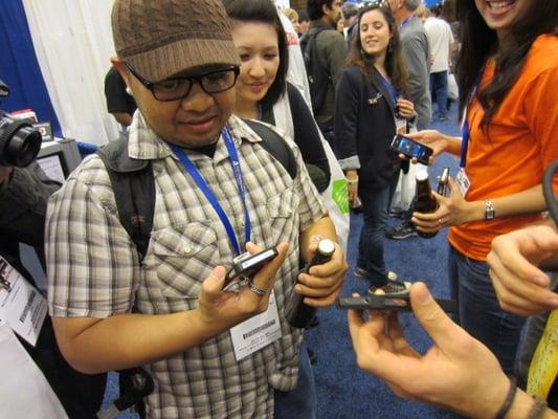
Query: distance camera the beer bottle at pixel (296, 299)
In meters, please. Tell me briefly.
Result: Around 0.814 metres.
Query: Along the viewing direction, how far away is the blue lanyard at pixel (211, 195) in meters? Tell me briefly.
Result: 0.748 metres from the camera.
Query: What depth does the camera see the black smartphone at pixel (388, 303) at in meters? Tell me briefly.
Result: I'd say 0.603 metres.
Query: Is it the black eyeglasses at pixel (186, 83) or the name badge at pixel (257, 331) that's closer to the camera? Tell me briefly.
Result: the black eyeglasses
